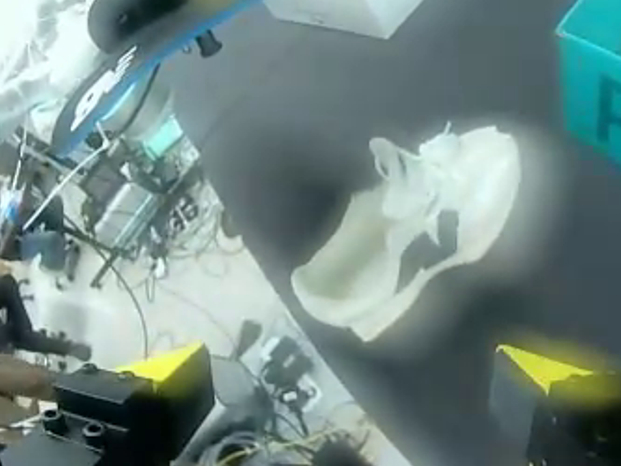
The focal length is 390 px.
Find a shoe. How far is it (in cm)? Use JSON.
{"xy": [441, 204], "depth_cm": 37.6}
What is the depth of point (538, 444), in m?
0.072
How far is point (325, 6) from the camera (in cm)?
66.5
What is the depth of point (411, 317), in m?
0.422
